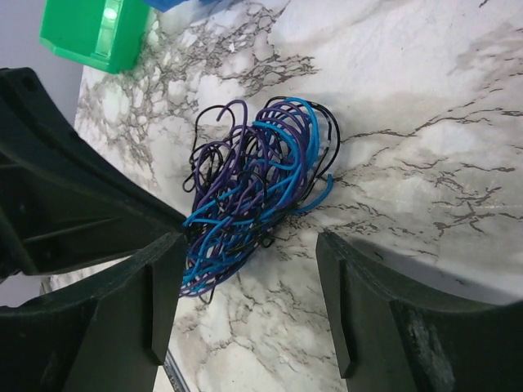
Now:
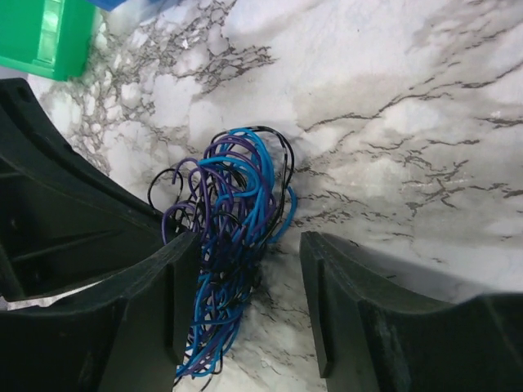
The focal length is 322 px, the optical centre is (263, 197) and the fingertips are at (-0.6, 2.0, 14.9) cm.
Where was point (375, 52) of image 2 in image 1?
[417, 71]
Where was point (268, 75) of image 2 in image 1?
[309, 85]
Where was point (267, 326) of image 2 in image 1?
[288, 324]
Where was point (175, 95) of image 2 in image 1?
[218, 95]
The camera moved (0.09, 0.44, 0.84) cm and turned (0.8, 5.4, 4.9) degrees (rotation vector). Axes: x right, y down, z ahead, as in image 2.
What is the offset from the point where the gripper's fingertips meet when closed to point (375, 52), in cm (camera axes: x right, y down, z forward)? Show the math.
Same point in image 1: (417, 71)
Lens distortion: small
With the camera's turn undone = (417, 71) rotated by (-0.8, -5.4, -4.9) degrees = (370, 70)
Disparity in y = 70 - 52 = 18 px
Pixels from centre = 70 - 197 = -127 px
Depth = (focal length · move down - pixels from centre · move ahead) / disparity = (322 · 0.44 - (-127) · 0.84) / 18 = (141.68 - (-106.68)) / 18 = 248.36 / 18 = 13.8 cm
Right of the camera = (x - centre x) · depth / focal length = (375 - 263) · 13.8 / 322 = 4.8 cm
Down from the camera = (y - centre y) · depth / focal length = (52 - 197) · 13.8 / 322 = -6.2 cm
Offset = (right, down, depth) - fingertips = (4.8, -6.2, 13.8) - (-0.6, 2.0, 14.9) = (5.4, -8.2, -1.1) cm
Between the fingers? no
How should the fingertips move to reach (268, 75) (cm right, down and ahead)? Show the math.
Same point in image 1: (309, 85)
Lens distortion: small
With the camera's turn undone = (309, 85) rotated by (-0.8, -5.4, -4.9) degrees = (269, 89)
Disparity in y = 89 - 75 = 14 px
Pixels from centre = 89 - 197 = -108 px
Depth = (focal length · move down - pixels from centre · move ahead) / disparity = (322 · 0.44 - (-108) · 0.84) / 14 = (141.68 - (-90.72)) / 14 = 232.4 / 14 = 16.6 cm
Right of the camera = (x - centre x) · depth / focal length = (268 - 263) · 16.6 / 322 = 0.3 cm
Down from the camera = (y - centre y) · depth / focal length = (75 - 197) · 16.6 / 322 = -6.3 cm
Offset = (right, down, depth) - fingertips = (0.3, -6.3, 16.6) - (-0.6, 2.0, 14.9) = (0.9, -8.3, 1.7) cm
Between the fingers? no
